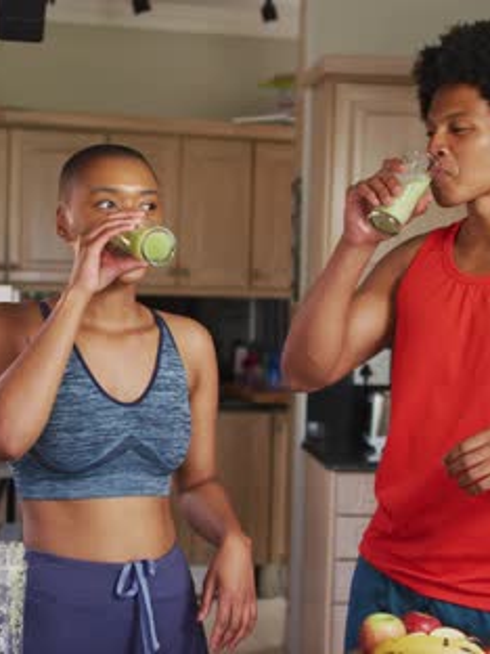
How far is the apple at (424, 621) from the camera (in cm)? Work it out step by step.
Opposite edges: (403, 622), (441, 622)
Physical size ≈ 3.8 cm
Size in the image = 441 − 403 = 38 px
Focal length ≈ 1180 px
Depth = focal length × physical size ÷ size in the image = 1180 × 3.8 ÷ 38 = 118.0 cm
